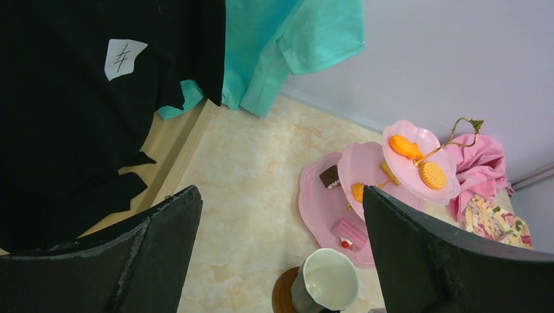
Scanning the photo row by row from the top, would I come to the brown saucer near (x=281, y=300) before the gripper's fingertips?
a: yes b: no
b
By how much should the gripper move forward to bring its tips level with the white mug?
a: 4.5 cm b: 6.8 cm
a
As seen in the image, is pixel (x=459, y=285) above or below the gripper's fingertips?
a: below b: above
a
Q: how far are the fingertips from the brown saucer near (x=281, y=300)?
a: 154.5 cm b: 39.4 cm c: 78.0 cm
b
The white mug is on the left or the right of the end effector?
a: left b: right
b
